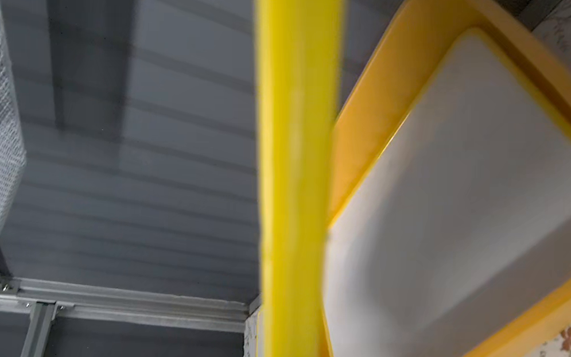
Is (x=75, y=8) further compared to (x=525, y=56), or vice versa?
(x=75, y=8)

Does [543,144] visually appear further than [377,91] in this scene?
No

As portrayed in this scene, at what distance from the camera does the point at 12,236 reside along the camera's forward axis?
55.3 cm

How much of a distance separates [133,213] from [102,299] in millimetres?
266

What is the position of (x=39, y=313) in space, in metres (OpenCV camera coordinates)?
(-0.430, 0.221, 0.657)

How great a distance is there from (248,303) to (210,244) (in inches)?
9.55

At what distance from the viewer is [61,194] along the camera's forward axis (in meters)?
0.487

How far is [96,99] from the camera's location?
1.244ft

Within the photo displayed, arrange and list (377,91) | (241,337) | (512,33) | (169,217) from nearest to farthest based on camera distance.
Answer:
(512,33) < (377,91) < (169,217) < (241,337)

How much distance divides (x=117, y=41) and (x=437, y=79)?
274 millimetres

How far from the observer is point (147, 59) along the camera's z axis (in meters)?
0.347

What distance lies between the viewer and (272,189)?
0.042 meters

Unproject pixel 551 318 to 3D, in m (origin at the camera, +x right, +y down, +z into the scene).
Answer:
(0.124, 0.061, 0.173)

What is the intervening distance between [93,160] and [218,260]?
0.264m

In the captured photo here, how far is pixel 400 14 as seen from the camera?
1.023 ft

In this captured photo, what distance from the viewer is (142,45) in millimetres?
337

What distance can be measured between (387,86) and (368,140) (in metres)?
0.059

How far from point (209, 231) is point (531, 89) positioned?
17.10 inches

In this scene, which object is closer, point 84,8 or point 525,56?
point 525,56

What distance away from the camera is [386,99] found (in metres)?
0.363

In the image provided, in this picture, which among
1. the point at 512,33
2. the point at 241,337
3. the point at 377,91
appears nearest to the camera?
the point at 512,33

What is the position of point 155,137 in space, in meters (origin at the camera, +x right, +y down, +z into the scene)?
(-0.140, -0.039, 0.421)

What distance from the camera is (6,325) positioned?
63.5 cm
